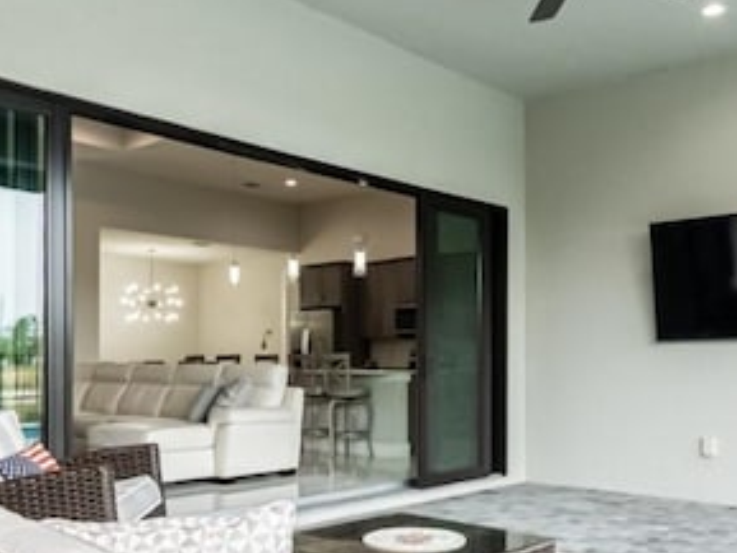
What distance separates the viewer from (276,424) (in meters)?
6.97

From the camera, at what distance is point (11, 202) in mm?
3951

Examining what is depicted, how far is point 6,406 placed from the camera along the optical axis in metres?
3.84

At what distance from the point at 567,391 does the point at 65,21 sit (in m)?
4.15

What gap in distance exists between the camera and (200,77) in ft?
15.3

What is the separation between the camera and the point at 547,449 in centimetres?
633

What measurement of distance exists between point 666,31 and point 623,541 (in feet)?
10.4

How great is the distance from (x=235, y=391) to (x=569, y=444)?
109 inches

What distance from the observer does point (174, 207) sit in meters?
9.23

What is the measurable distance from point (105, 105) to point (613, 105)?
368cm

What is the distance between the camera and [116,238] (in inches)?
398

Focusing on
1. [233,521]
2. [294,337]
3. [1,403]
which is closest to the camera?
[233,521]

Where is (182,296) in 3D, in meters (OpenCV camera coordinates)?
(-2.80, 0.36, 13.10)

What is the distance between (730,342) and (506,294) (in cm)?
175

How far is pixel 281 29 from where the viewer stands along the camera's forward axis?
5.11 m

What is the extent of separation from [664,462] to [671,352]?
776mm

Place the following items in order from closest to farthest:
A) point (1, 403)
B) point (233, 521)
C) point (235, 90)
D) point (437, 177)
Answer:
point (233, 521), point (1, 403), point (235, 90), point (437, 177)

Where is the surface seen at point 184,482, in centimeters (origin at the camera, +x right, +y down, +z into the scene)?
(-142, 163, 654)

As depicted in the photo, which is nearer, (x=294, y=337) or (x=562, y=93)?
(x=562, y=93)

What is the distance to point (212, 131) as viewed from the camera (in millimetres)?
4685

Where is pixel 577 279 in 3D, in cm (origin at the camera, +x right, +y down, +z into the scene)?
(162, 3, 632)

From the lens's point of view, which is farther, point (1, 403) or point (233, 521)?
point (1, 403)

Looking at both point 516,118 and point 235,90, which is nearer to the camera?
point 235,90
